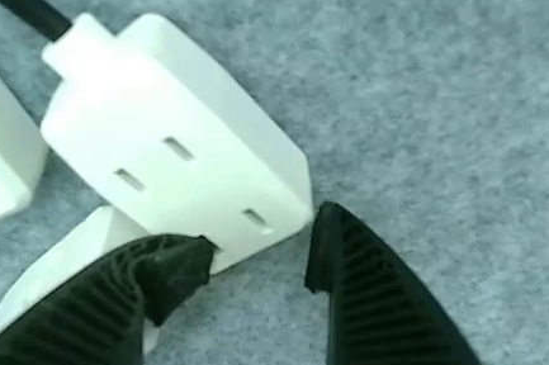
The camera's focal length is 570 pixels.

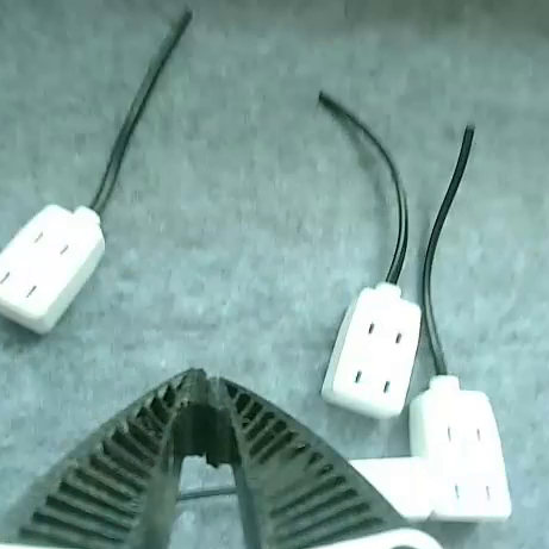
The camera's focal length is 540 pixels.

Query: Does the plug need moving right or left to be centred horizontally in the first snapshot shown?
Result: right
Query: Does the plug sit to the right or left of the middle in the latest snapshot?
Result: left
